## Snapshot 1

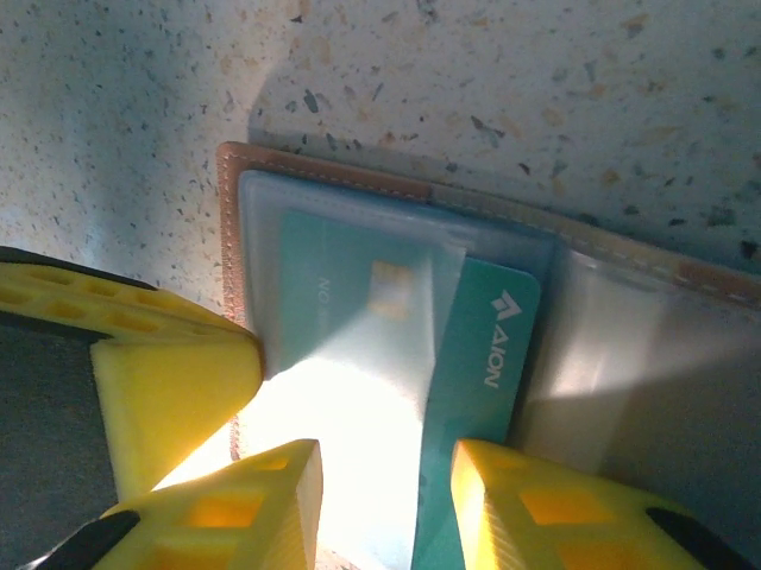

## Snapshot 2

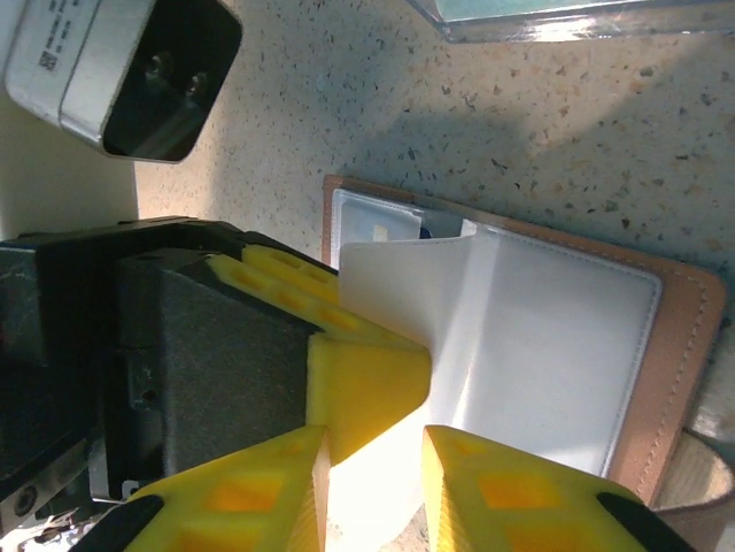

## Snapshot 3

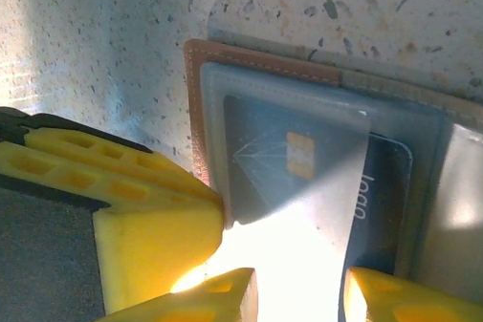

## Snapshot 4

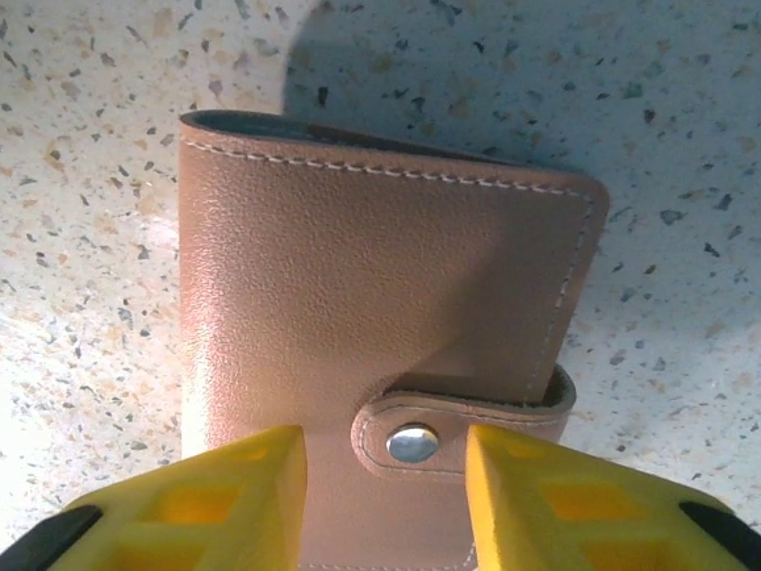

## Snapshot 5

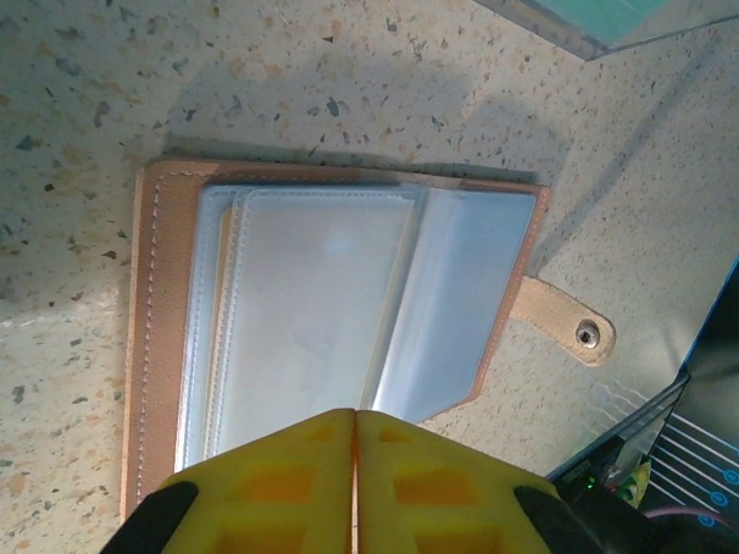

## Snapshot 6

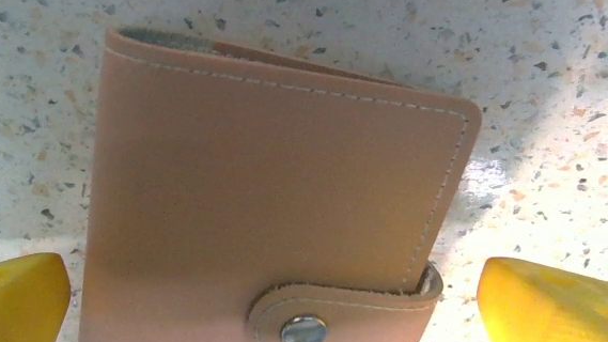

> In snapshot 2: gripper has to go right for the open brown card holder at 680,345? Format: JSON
{"value": true}
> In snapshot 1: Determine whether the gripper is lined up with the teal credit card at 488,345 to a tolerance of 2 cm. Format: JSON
{"value": false}
